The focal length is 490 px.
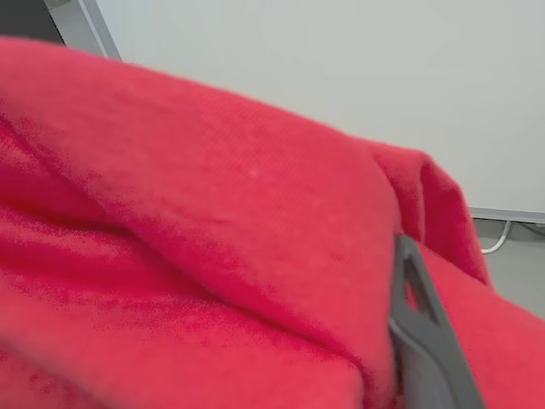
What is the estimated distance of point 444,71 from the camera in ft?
2.010

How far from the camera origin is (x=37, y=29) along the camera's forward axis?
6.819 ft

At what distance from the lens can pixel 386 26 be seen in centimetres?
61.3

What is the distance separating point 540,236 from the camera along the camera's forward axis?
2.434ft

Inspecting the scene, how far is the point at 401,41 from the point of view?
617 mm

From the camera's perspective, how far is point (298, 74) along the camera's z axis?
0.723 m

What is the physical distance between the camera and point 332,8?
0.636 metres
